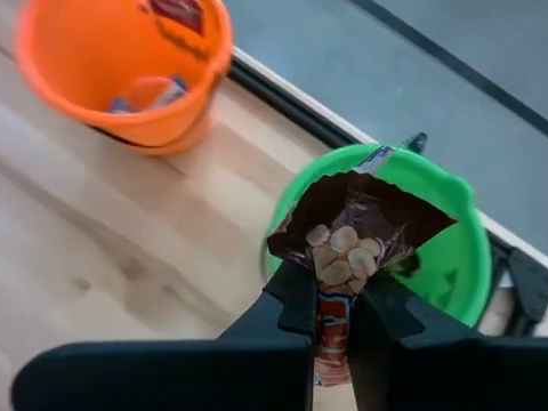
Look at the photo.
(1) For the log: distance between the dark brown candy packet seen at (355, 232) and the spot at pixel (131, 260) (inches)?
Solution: Approximately 13.5 in
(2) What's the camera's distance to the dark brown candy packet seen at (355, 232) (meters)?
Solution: Approximately 0.089 m
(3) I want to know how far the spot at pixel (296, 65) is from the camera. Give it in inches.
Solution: Approximately 57.4 in
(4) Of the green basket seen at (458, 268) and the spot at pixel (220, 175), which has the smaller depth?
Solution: The green basket seen at (458, 268)
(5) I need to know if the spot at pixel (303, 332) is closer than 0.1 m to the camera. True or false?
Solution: True
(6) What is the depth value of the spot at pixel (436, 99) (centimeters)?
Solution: Approximately 146.0 cm
